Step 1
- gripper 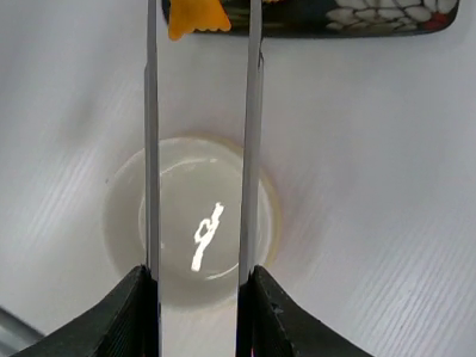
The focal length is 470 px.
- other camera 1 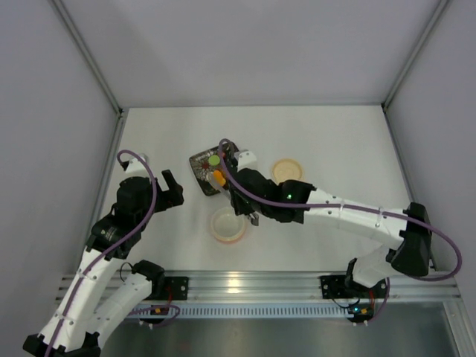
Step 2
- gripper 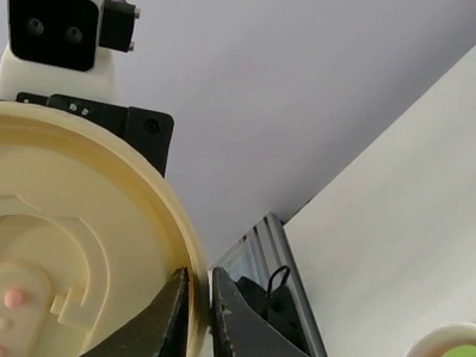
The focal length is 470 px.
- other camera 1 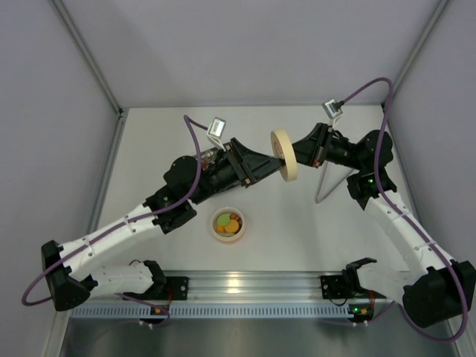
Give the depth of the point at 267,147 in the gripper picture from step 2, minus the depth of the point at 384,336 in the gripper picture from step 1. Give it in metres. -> 0.543 m.
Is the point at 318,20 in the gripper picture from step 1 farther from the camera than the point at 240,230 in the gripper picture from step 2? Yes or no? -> No.
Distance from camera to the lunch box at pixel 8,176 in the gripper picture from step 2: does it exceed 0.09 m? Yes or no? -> Yes.
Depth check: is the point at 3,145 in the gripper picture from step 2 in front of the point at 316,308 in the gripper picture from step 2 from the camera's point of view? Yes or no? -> Yes.
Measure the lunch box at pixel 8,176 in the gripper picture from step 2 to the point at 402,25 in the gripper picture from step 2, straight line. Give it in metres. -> 0.773 m.
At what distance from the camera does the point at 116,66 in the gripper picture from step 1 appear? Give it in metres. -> 0.350 m.
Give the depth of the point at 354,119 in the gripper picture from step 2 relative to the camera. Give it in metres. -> 0.854 m.
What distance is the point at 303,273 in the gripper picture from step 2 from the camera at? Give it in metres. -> 0.739 m.
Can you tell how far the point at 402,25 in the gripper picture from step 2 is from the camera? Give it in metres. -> 0.787 m.
